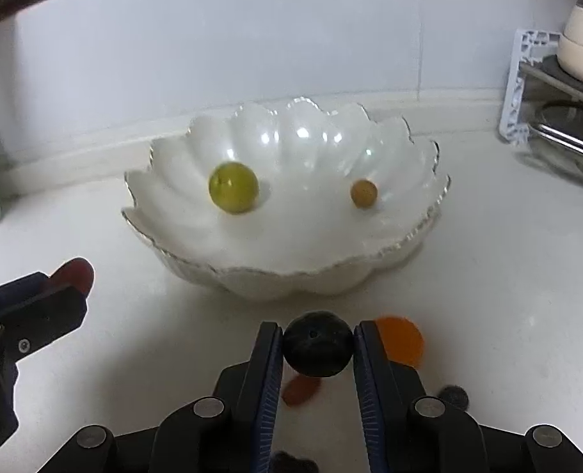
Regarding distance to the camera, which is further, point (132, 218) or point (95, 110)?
point (95, 110)

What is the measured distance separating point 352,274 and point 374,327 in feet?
0.461

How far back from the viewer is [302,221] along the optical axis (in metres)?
0.373

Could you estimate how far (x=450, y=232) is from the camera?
0.355m

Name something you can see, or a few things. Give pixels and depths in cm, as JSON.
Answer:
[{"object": "small tan fruit", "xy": [366, 194], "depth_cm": 37.0}, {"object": "round dark fruit", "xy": [316, 344], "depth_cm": 11.5}, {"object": "scalloped white bowl", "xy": [287, 280], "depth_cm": 24.4}, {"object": "green fruit", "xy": [233, 188], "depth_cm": 36.1}]

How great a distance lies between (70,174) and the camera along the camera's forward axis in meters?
0.478

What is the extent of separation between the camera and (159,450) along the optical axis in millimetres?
66

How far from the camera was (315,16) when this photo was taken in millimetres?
414

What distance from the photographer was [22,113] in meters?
0.421

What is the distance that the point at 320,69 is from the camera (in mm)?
458

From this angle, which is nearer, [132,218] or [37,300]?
[37,300]

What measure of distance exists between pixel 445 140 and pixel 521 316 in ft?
1.006

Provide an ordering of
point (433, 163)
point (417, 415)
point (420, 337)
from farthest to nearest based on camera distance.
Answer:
point (433, 163), point (420, 337), point (417, 415)

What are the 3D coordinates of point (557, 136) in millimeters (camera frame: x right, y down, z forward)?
(298, -112, 362)

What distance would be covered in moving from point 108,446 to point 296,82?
46.5 centimetres

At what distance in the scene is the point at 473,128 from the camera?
0.518m

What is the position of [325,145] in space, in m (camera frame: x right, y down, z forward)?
(0.038, -0.103, 0.437)

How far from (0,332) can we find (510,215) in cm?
42.3
